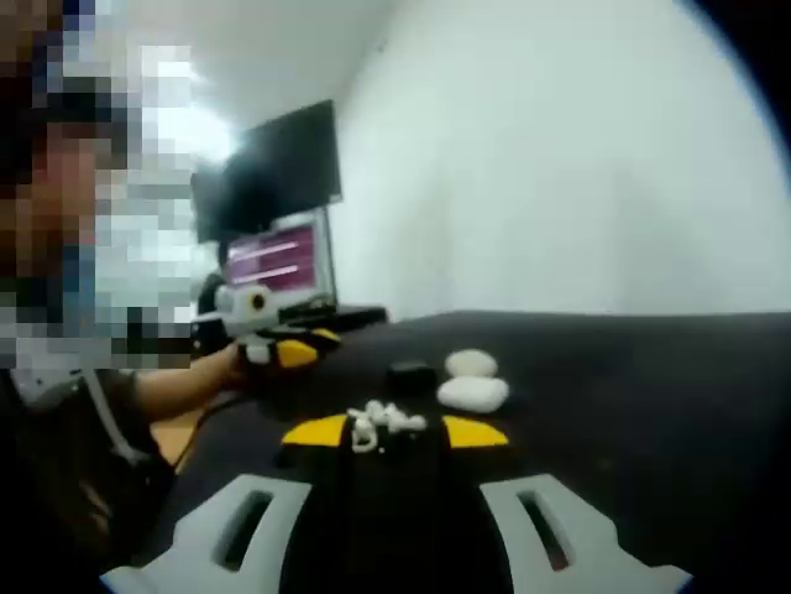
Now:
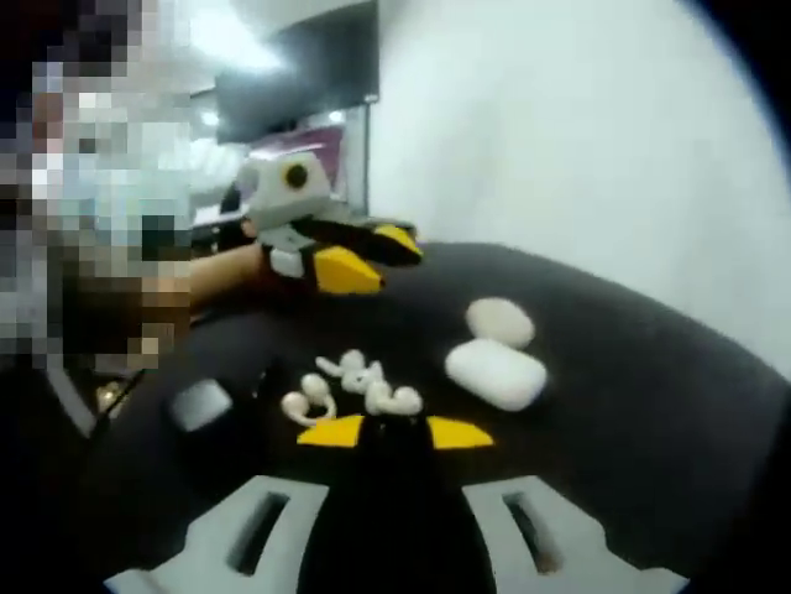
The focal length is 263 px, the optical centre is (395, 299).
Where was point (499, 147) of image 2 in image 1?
[448, 222]
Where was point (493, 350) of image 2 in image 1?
[469, 381]
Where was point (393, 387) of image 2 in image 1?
[408, 414]
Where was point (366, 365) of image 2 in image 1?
[384, 406]
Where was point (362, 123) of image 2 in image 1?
[321, 214]
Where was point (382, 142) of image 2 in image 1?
[342, 232]
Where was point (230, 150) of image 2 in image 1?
[199, 246]
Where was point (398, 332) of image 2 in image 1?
[398, 387]
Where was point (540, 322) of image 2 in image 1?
[501, 357]
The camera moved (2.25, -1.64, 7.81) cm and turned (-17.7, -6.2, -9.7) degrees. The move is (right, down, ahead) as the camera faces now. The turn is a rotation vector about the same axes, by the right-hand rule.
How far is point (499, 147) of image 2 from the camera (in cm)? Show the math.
In image 1: (448, 222)
Lens distortion: too large to triangulate
Depth ≈ 62.4 cm
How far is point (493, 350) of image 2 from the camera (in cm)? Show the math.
In image 1: (469, 381)
Lens distortion: small
Without the rotation = (469, 381) rotated by (17.7, 6.2, 9.7) degrees = (488, 312)
Shift in y = 312 - 350 = -38 px
Pixels from centre = 312 - 299 = 13 px
Depth = (focal length · move down - pixels from centre · move ahead) / shift = (263 · (-1.64) - 13 · 7.81) / (-38) = (-431.32 - 101.53) / (-38) = -532.85 / (-38) = 14.0 cm
